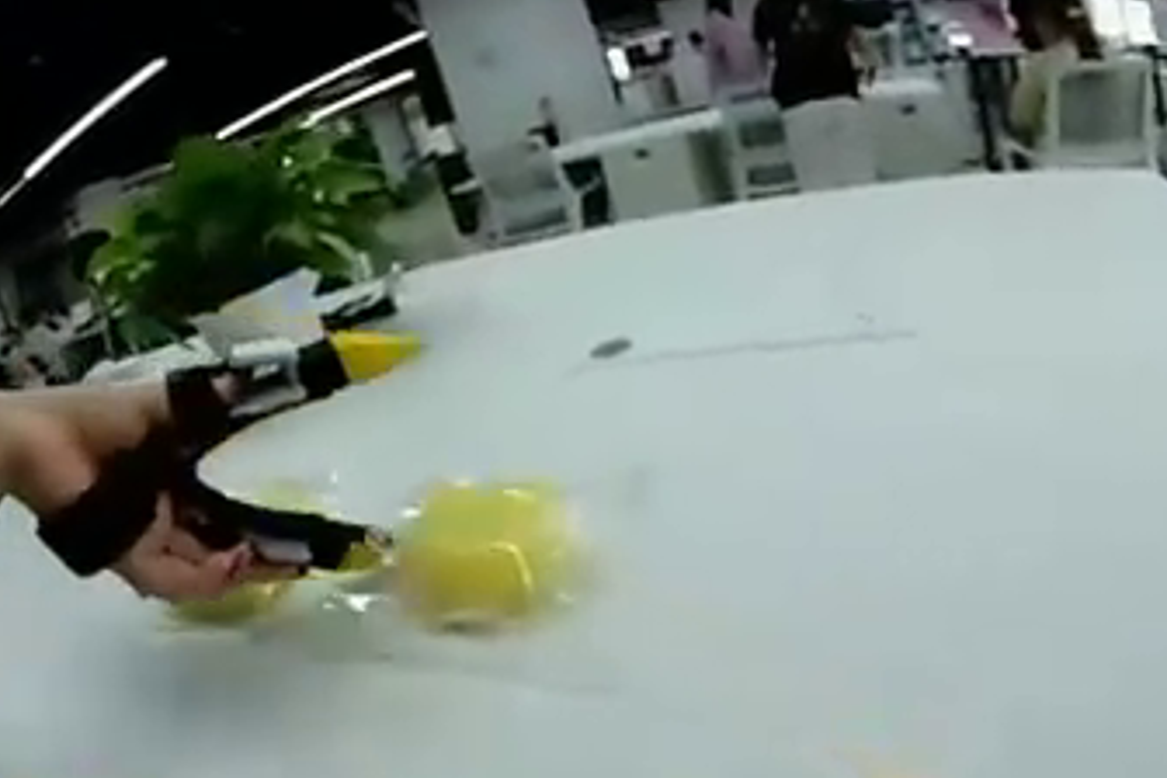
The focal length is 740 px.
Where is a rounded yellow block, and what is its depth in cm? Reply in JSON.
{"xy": [484, 550], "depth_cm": 33.0}
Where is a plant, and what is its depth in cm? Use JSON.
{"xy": [276, 203], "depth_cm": 76.5}
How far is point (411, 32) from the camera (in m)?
5.012
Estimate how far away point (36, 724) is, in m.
0.378
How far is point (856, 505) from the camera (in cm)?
32.4
